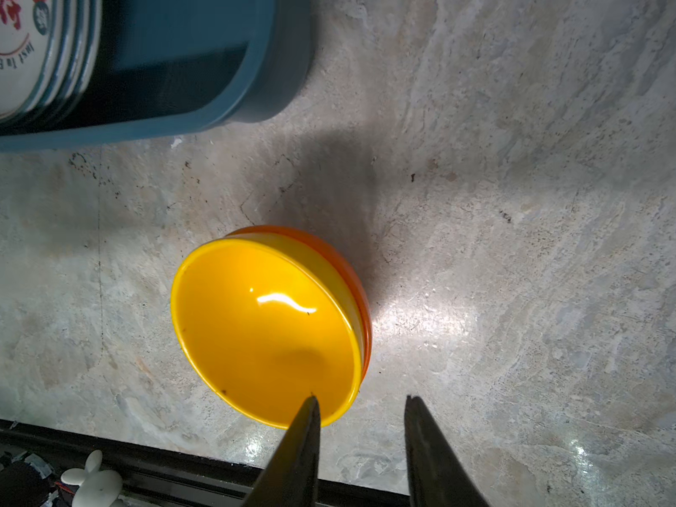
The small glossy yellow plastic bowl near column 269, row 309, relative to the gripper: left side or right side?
Left.

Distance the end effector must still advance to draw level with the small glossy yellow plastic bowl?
9.4 cm.

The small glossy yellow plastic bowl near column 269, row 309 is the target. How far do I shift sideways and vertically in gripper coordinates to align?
6.0 cm to the left; 3.3 cm down.

